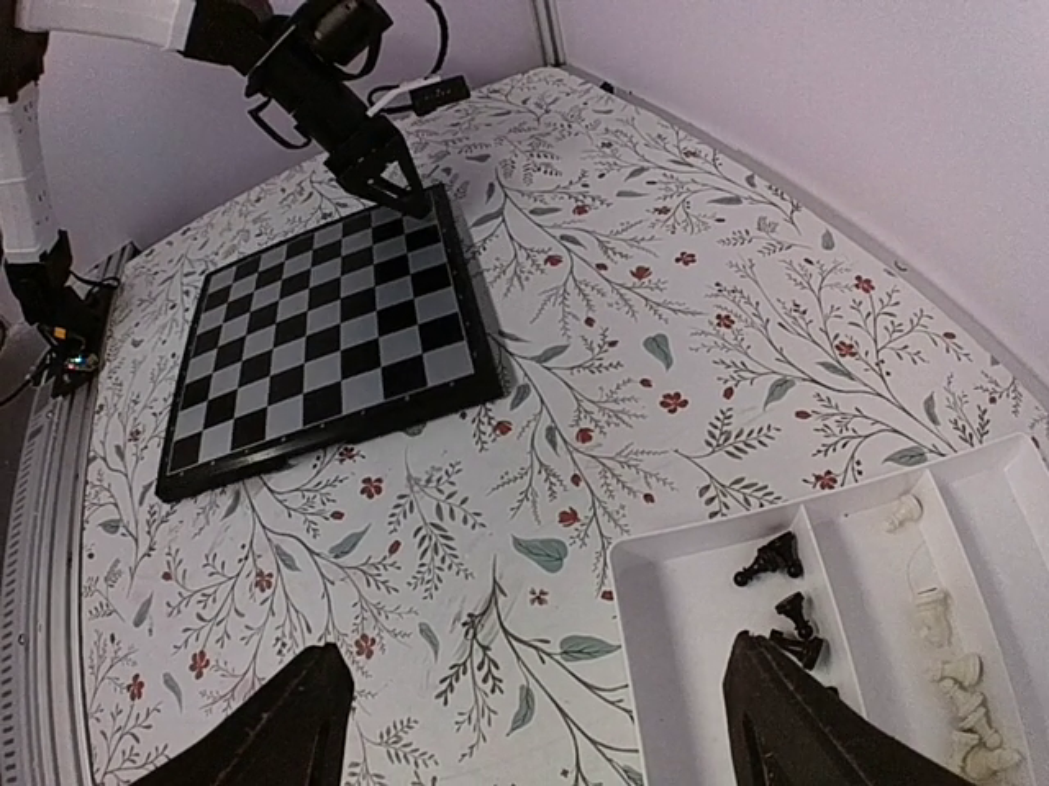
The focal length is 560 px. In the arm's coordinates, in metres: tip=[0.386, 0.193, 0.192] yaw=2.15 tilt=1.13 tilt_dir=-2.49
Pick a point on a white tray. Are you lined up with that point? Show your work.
White tray: at (977, 544)
Going straight down, the gripper lands at: (594, 733)
Error right in the image: about 0.230 m
Error up in the image: about 0.060 m
Image right, in the arm's axes = (cos(yaw), sin(yaw)) = (cos(2.15), sin(2.15)) = (-0.547, 0.837)
Image up, in the arm's axes = (-sin(yaw), cos(yaw)) = (-0.837, -0.547)
Move = error right * image right + error up * image up = 0.230 * (-0.547, 0.837) + 0.060 * (-0.837, -0.547) = (-0.176, 0.160) m
Goal = tip + move = (0.386, 0.193) + (-0.176, 0.160) = (0.210, 0.353) m
Distance to move = sqrt((-0.176)^2 + 0.160^2) = 0.238 m
Lined up (within 0.02 m)? 0.238 >= 0.02, so no
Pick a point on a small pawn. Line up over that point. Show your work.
Small pawn: at (967, 670)
Going straight down, the gripper lands at: (594, 733)
Error right in the image: about 0.198 m
Error up in the image: about -0.009 m, after correcting for the viewing angle (in raw pixels, the point is above the landing spot)
Image right, in the arm's axes = (cos(yaw), sin(yaw)) = (cos(2.15), sin(2.15)) = (-0.547, 0.837)
Image up, in the arm's axes = (-sin(yaw), cos(yaw)) = (-0.837, -0.547)
Move = error right * image right + error up * image up = 0.198 * (-0.547, 0.837) + (-0.009) * (-0.837, -0.547) = (-0.101, 0.171) m
Goal = tip + move = (0.386, 0.193) + (-0.101, 0.171) = (0.285, 0.364) m
Distance to move = sqrt((-0.101)^2 + 0.171^2) = 0.199 m
Already lined up (within 0.02 m)? 0.199 >= 0.02, so no
